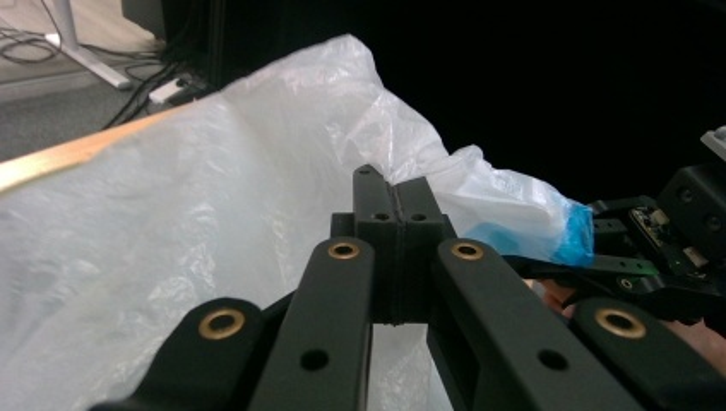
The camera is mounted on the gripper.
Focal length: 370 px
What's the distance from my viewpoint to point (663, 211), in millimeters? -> About 206 mm.
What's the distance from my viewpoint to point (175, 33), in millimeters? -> That's 1693 mm.
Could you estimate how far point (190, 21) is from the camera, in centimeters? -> 161.3 cm, roughly.
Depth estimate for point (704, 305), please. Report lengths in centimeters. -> I'd estimate 19.3 cm.
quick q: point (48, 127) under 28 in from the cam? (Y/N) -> N.
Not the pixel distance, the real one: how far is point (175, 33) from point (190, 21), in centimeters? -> I get 13.5 cm.
